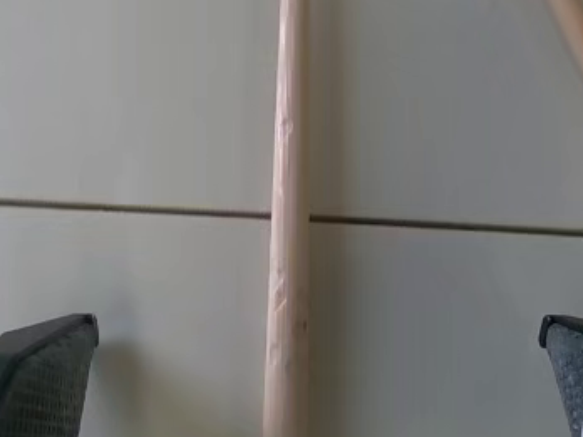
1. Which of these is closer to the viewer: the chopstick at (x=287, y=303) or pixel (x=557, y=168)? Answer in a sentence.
Looking at the chopstick at (x=287, y=303) and pixel (x=557, y=168), what sits nearer the lens is the chopstick at (x=287, y=303).
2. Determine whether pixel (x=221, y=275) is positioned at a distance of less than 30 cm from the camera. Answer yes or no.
Yes
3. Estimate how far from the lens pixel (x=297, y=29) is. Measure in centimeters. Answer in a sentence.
The camera depth at pixel (x=297, y=29) is 13.6 cm.
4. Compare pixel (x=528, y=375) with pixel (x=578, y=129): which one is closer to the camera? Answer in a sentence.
Between pixel (x=528, y=375) and pixel (x=578, y=129), the one more in the foreground is pixel (x=528, y=375).
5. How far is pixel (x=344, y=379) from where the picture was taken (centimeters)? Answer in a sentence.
Relative to the camera, pixel (x=344, y=379) sits at a depth of 10.5 cm.
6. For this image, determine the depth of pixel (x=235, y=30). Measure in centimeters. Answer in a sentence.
The camera is separated from pixel (x=235, y=30) by 14.0 cm.
